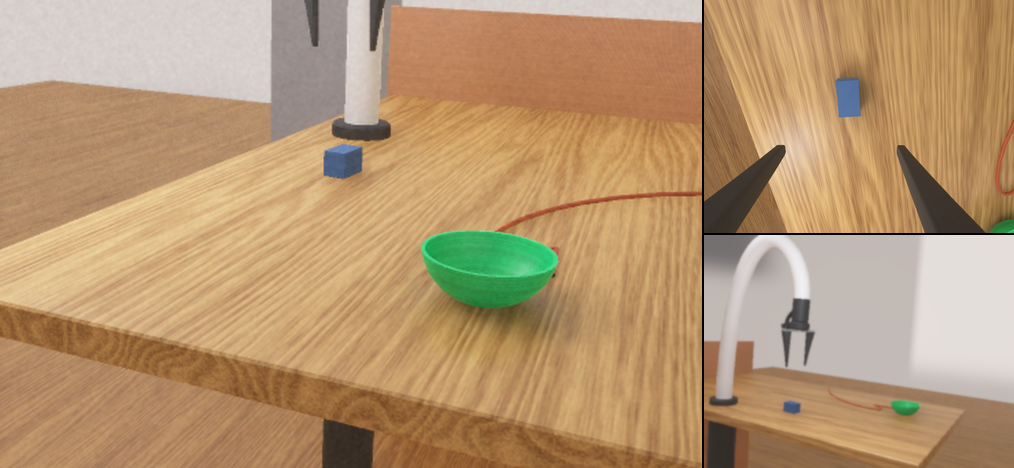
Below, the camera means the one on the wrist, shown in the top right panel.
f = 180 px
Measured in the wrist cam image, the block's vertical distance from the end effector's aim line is 5mm up.
